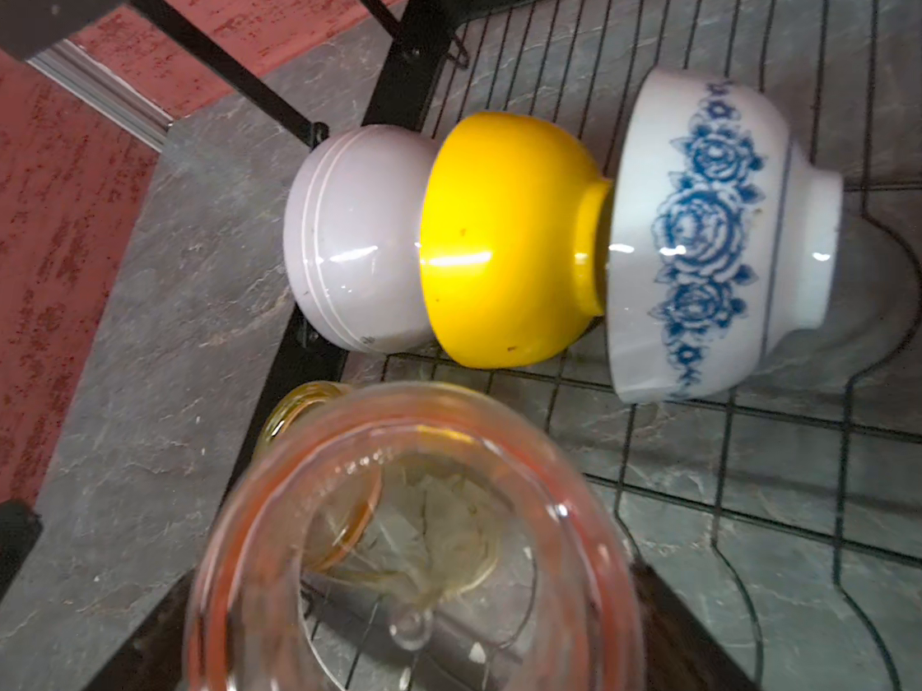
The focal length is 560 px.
(1) Measure the width of the blue-and-white bowl at <727, 210> from the image. No need to be exact. Use a full sentence.
Solution: For the blue-and-white bowl at <727, 210>, the width is 67 mm.
(2) Need depth of the blue-and-white bowl at <727, 210> from the camera. No need to be exact. Use a full sentence.
Solution: The blue-and-white bowl at <727, 210> lies at roughly 156 mm from the camera.
